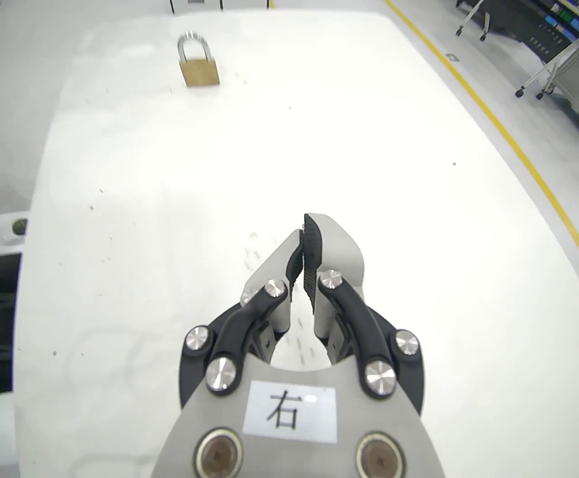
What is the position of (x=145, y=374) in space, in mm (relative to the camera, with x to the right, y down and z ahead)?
(-113, 114, 157)

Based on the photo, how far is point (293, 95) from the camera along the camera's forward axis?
305 millimetres

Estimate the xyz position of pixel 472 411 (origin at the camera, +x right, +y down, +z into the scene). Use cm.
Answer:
(14.8, 15.0, 15.8)

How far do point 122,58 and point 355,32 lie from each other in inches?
16.68

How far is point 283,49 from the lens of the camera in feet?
1.173

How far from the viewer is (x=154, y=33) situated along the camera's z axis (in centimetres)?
36.5

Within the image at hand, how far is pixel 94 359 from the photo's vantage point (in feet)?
0.521

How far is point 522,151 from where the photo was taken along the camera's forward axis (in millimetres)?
1423

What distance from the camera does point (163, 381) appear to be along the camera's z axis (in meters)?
0.155

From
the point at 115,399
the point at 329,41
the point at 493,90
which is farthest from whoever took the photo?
the point at 493,90

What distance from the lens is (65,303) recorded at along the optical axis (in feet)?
0.574

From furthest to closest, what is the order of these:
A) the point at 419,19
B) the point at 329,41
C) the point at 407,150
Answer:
the point at 419,19
the point at 329,41
the point at 407,150

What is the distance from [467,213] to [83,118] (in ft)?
1.643

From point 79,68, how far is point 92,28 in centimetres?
15.4

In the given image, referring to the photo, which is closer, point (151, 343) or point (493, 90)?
point (151, 343)

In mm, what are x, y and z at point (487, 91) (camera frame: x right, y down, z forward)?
(1668, -1152, 1705)

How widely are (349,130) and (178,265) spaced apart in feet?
0.845

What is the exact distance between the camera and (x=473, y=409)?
15.9cm

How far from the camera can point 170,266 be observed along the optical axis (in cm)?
19.3

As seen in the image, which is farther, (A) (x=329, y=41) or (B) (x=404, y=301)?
(A) (x=329, y=41)

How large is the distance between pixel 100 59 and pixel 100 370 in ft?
1.521

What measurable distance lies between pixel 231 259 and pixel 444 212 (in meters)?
0.236
